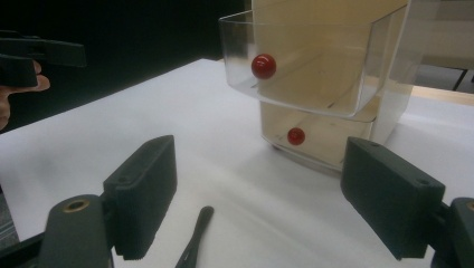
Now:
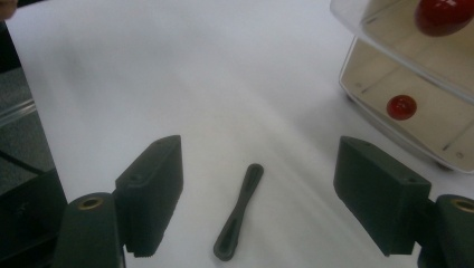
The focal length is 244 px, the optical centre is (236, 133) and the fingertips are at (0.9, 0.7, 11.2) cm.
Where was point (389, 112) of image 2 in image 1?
[289, 141]
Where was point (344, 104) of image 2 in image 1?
[272, 152]
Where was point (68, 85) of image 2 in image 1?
[41, 182]
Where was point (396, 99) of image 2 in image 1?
[290, 131]
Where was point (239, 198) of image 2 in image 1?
[194, 233]
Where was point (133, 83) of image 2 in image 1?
[100, 169]
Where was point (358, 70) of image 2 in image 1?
[274, 126]
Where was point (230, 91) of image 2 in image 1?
[183, 159]
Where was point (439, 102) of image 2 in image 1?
[323, 130]
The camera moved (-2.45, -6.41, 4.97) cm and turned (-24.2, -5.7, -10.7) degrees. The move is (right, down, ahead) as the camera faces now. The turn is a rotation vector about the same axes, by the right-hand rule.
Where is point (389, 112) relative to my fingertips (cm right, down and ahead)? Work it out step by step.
In image 1: (289, 141)
Lens distortion: small
Without the rotation = (289, 141) rotated by (24.2, 5.7, 10.7) degrees = (328, 46)
Parallax in y = 46 - 112 = -66 px
Pixels from centre = 46 - 133 = -87 px
Depth = (focal length · move down - pixels from centre · move ahead) / parallax = (244 · (-6.41) - (-87) · 4.97) / (-66) = (-1564.04 - (-432.39)) / (-66) = -1131.65 / (-66) = 17.1 cm
Right of the camera = (x - centre x) · depth / focal length = (389 - 236) · 17.1 / 244 = 10.7 cm
Down from the camera = (y - centre y) · depth / focal length = (112 - 133) · 17.1 / 244 = -1.5 cm
From the fingertips = (right, down, depth) - fingertips = (10.7, -1.5, 17.1) - (0.9, 0.7, 11.2) = (9.8, -2.2, 5.9) cm
Is that point where the fingertips would close? no
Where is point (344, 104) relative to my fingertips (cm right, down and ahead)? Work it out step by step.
In image 1: (272, 152)
Lens distortion: small
Without the rotation = (272, 152) rotated by (24.2, 5.7, 10.7) degrees = (306, 55)
Parallax in y = 55 - 104 = -49 px
Pixels from centre = 55 - 133 = -78 px
Depth = (focal length · move down - pixels from centre · move ahead) / parallax = (244 · (-6.41) - (-78) · 4.97) / (-49) = (-1564.04 - (-387.66)) / (-49) = -1176.38 / (-49) = 24.0 cm
Right of the camera = (x - centre x) · depth / focal length = (344 - 236) · 24.0 / 244 = 10.6 cm
Down from the camera = (y - centre y) · depth / focal length = (104 - 133) · 24.0 / 244 = -2.9 cm
From the fingertips = (right, down, depth) - fingertips = (10.6, -2.9, 24.0) - (0.9, 0.7, 11.2) = (9.7, -3.6, 12.8) cm
Is that point where the fingertips would close? no
